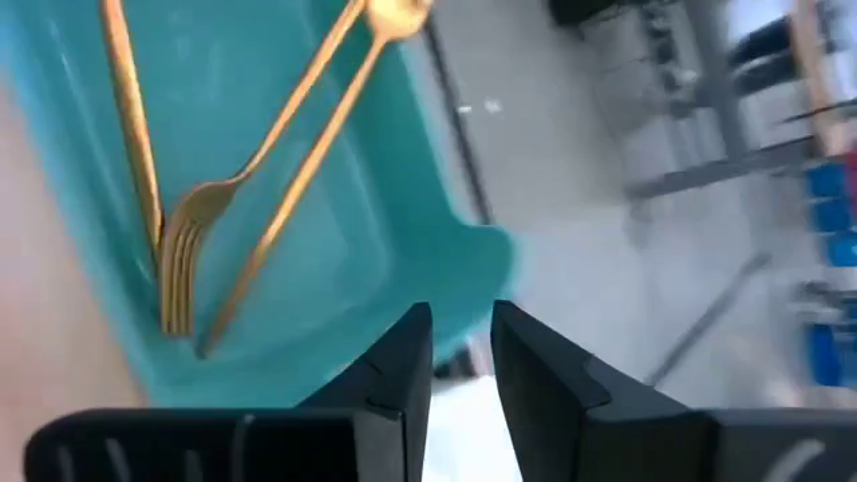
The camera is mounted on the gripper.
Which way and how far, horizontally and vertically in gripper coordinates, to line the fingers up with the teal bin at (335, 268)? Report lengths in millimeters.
Move the gripper 55 millimeters to the left and 31 millimeters down.
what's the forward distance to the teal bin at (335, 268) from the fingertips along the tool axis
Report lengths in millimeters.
Estimated 100 millimeters.
